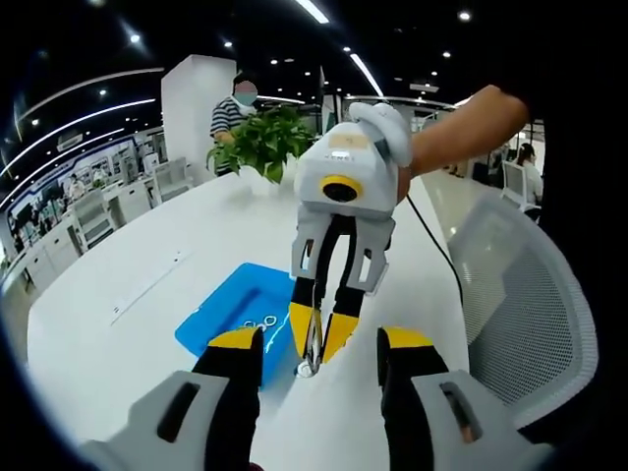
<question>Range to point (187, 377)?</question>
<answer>54mm</answer>
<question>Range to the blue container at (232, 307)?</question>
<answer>289mm</answer>
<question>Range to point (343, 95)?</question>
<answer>5149mm</answer>
